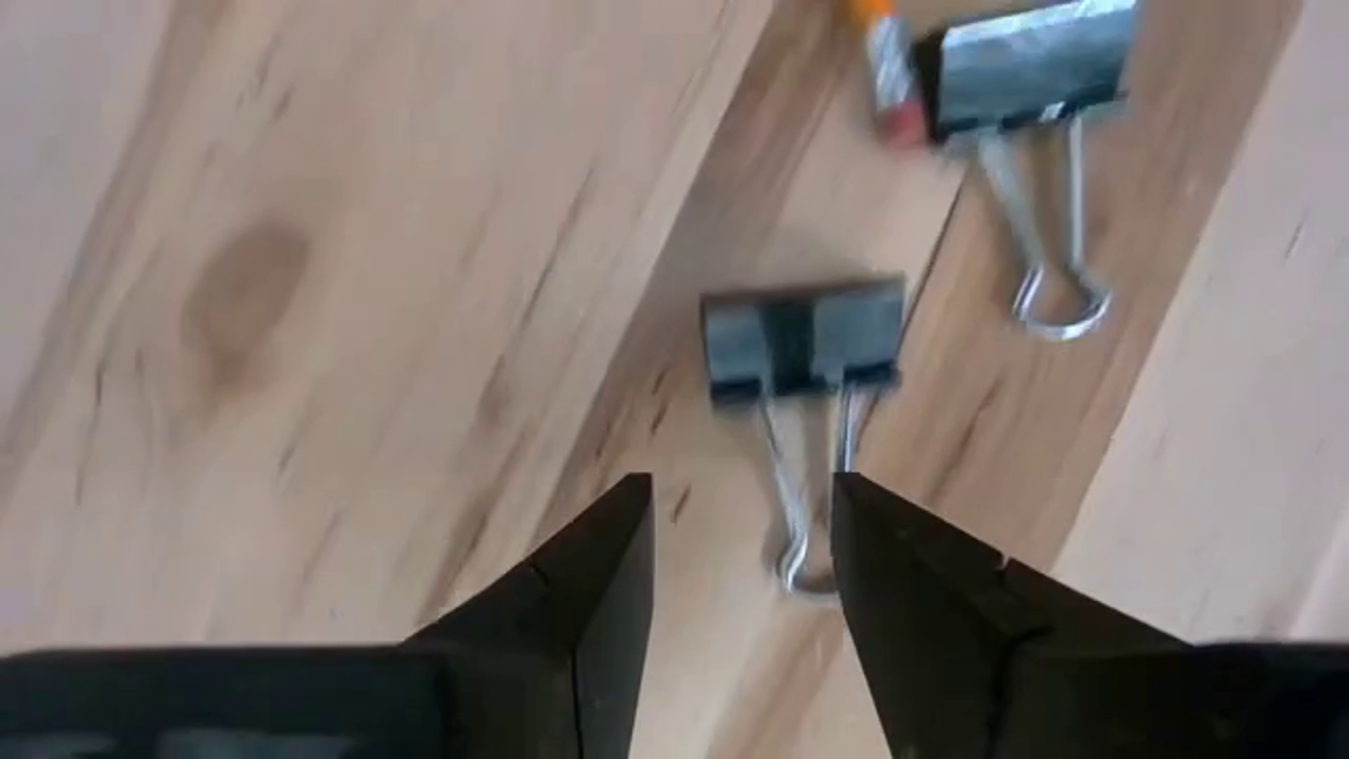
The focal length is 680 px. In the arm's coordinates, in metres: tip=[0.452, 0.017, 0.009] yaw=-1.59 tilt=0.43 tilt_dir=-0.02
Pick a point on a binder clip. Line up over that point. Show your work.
Binder clip: at (804, 340)
Going straight down, the gripper lands at: (747, 491)
Offset right in the picture ~ 0.009 m
Offset up in the picture ~ 0.025 m
Picture right, in the arm's axes = (cos(yaw), sin(yaw)) = (cos(-1.59), sin(-1.59)) = (-0.019, -1.000)
Picture up, in the arm's axes = (-sin(yaw), cos(yaw)) = (1.000, -0.019)
Move = offset right * picture right + offset up * picture up = 0.009 * (-0.019, -1.000) + 0.025 * (1.000, -0.019) = (0.025, -0.009) m
Target = tip + move = (0.452, 0.017) + (0.025, -0.009) = (0.477, 0.008) m
Length of the move = sqrt(0.025**2 + (-0.009)**2) = 0.027 m
Lined up already (within 0.02 m)? 0.027 >= 0.02, so no
